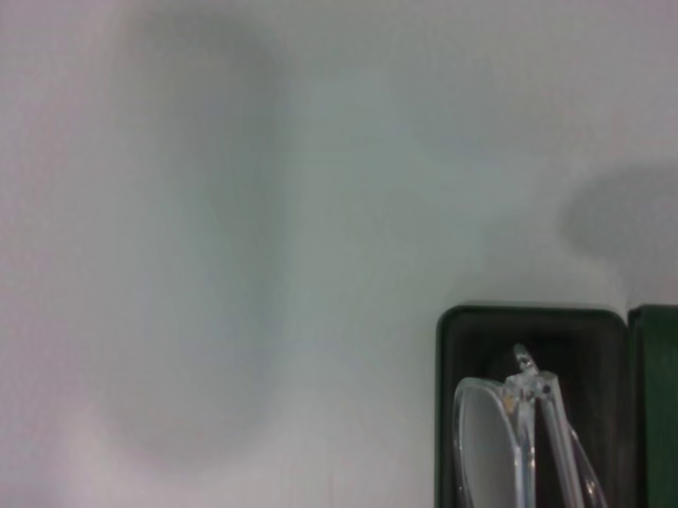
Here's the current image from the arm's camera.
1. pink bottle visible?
No.
2. At which pixel can you see the case, and how far away, in cm?
(482, 344), 23.1 cm
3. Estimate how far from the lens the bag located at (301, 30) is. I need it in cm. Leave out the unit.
Not visible.
